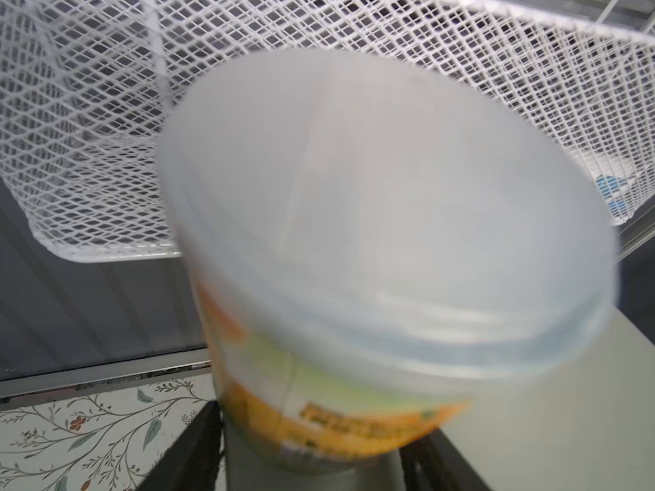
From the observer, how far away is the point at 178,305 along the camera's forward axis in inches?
14.78

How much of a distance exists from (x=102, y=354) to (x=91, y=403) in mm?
63

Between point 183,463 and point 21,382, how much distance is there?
0.514 metres

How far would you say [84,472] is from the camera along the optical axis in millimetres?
324

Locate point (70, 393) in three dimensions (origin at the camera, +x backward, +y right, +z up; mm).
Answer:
(-371, -352, -189)

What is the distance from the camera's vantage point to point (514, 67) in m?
0.132

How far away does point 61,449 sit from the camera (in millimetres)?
332

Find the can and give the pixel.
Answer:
(365,259)

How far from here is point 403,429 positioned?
6.6cm

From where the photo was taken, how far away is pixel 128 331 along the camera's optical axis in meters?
0.385

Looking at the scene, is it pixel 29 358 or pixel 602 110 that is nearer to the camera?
pixel 602 110

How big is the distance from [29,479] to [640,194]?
654 mm

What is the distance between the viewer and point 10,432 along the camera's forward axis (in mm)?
330

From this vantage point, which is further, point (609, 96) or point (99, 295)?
point (99, 295)

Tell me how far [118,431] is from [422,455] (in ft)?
1.452

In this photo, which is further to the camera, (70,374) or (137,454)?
(70,374)

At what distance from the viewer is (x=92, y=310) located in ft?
1.093

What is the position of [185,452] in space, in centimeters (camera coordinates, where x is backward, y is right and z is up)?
(-6.8, -3.5, -4.7)
